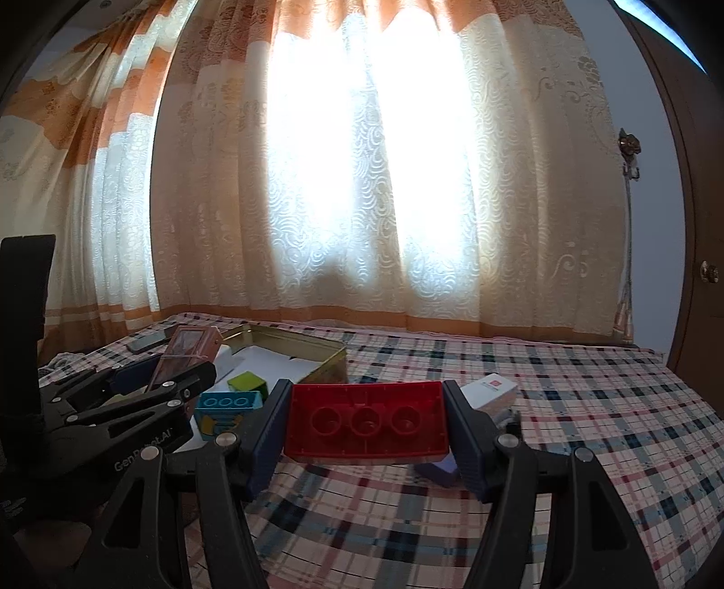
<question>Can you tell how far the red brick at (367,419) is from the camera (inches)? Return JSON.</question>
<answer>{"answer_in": 4.1}</answer>
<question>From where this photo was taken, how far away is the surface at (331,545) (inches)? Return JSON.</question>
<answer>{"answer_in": 5.4}</answer>
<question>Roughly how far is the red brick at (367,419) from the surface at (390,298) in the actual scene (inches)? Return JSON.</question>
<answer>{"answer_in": 17.0}</answer>
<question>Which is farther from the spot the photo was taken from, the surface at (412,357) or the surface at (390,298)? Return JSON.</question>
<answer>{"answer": "surface at (390,298)"}</answer>
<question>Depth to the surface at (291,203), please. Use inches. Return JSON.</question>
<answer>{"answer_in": 20.2}</answer>
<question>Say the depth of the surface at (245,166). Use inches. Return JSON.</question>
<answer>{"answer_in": 19.5}</answer>
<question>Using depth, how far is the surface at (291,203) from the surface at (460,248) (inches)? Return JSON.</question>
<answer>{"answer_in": 13.2}</answer>
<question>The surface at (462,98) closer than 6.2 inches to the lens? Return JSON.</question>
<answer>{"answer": false}</answer>
